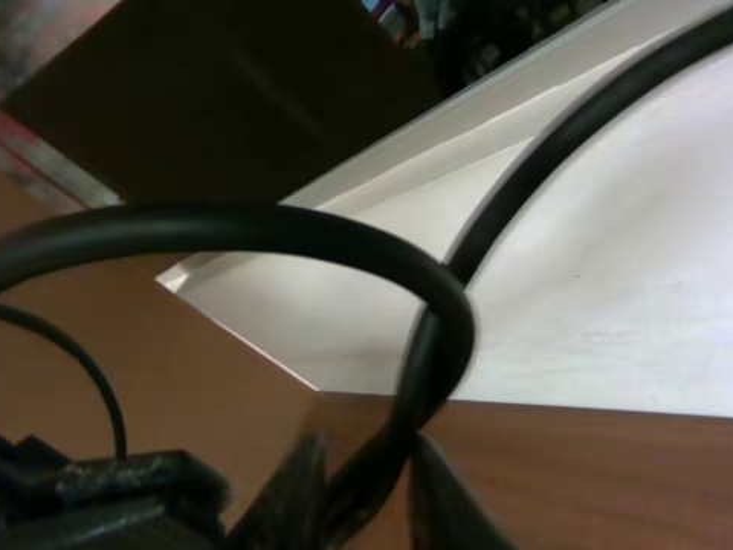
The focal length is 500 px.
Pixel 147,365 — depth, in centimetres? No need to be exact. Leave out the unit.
87
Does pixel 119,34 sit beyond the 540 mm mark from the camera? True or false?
True
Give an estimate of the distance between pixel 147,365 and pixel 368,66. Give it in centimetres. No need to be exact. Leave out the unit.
83
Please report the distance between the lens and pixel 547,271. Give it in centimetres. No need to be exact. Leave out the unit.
41
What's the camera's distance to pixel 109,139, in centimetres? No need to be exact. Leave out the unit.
88
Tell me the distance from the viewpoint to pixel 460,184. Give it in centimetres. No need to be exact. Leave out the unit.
37
